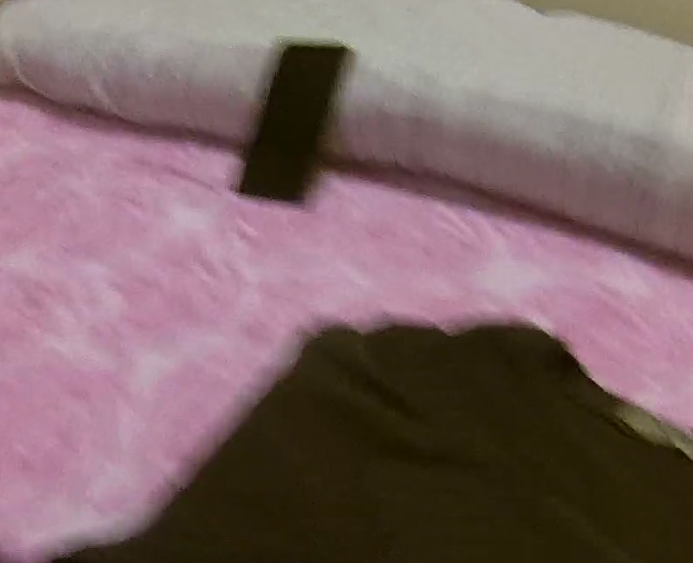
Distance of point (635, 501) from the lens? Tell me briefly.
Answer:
In camera coordinates, point (635, 501) has a depth of 29.1 cm.
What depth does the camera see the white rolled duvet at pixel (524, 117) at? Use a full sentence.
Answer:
From where the picture was taken, the white rolled duvet at pixel (524, 117) is about 51.4 cm away.
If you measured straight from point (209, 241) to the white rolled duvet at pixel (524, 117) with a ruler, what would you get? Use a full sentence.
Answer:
The actual distance between point (209, 241) and the white rolled duvet at pixel (524, 117) is close to 27.3 cm.
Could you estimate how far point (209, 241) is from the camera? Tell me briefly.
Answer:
From the lens, point (209, 241) is about 51.3 cm away.
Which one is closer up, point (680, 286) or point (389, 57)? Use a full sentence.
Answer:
From the camera's viewpoint, the closer of point (680, 286) and point (389, 57) is point (680, 286).
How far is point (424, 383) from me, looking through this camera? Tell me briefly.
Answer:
The z-distance from the camera to point (424, 383) is 34.9 cm.
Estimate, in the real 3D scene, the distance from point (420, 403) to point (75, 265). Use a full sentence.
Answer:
A straight line from point (420, 403) to point (75, 265) would be 30.7 cm long.
